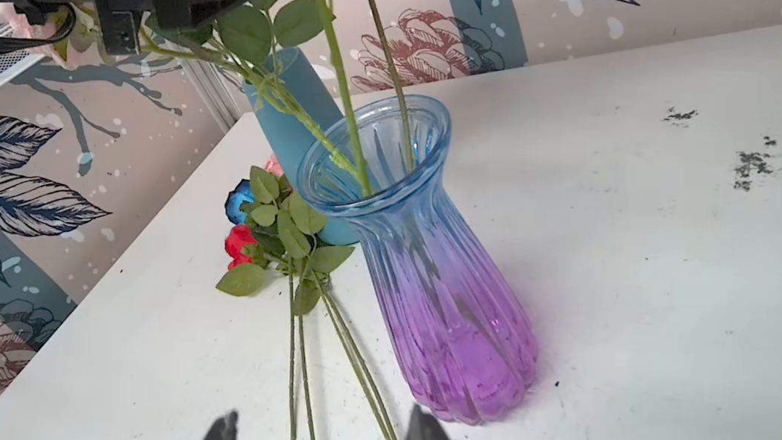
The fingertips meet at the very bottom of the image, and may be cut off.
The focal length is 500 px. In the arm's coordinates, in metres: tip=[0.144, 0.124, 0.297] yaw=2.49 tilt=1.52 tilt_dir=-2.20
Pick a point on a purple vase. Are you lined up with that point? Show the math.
Purple vase: pixel (463, 337)
Going straight down, the gripper lands: below the image
Error right in the image ≈ 0.006 m
Error up in the image ≈ 0.175 m
Image right, in the arm's axes = (cos(yaw), sin(yaw)) = (cos(2.49), sin(2.49)) = (-0.795, 0.606)
Image up, in the arm's axes = (-sin(yaw), cos(yaw)) = (-0.606, -0.795)
Move = error right × image right + error up × image up = 0.006 × (-0.795, 0.606) + 0.175 × (-0.606, -0.795) = (-0.111, -0.135) m
New position = tip + move = (0.144, 0.124) + (-0.111, -0.135) = (0.033, -0.011) m
Length of the move = √((-0.111)² + (-0.135)²) = 0.175 m
Lined up (within 0.02 m)? 0.175 ≥ 0.02, so no
